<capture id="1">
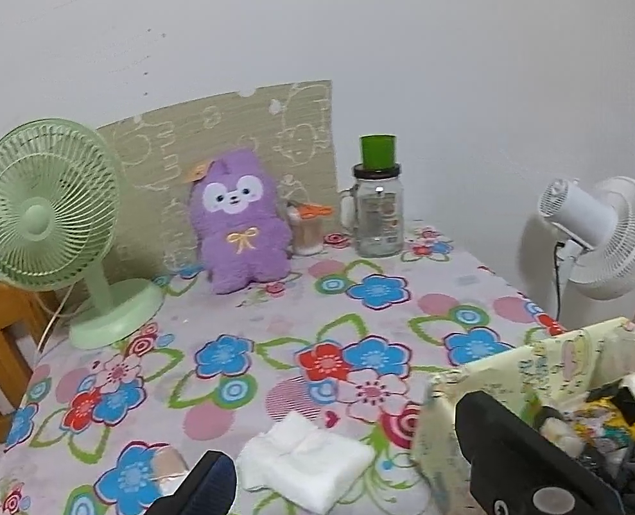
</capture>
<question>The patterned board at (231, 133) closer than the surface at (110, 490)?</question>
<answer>No</answer>
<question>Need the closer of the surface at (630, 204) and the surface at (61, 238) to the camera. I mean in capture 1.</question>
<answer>The surface at (61, 238) is closer to the camera.</answer>
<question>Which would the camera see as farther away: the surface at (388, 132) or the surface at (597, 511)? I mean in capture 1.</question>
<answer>The surface at (388, 132).</answer>
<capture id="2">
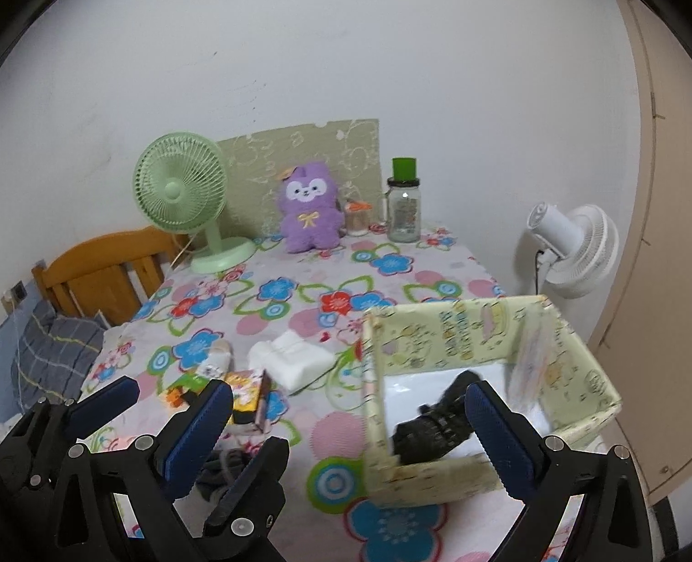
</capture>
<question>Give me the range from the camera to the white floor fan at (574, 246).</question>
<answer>The white floor fan at (574, 246) sits about 560mm away.</answer>
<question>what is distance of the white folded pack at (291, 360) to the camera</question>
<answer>It's roughly 297mm from the lens.</answer>
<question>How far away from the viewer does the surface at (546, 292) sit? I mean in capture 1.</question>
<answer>The camera is 948mm from the surface at (546, 292).</answer>
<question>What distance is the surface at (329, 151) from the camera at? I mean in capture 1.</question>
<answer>I'd estimate 680mm.</answer>
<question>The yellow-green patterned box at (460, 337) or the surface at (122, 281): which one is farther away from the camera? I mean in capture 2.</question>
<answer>I'd go with the surface at (122, 281).</answer>
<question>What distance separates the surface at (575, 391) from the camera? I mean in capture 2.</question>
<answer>I'd estimate 168mm.</answer>
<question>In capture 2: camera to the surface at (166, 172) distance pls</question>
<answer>It's about 424mm away.</answer>
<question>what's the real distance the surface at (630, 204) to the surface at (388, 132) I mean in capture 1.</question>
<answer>Around 509mm.</answer>
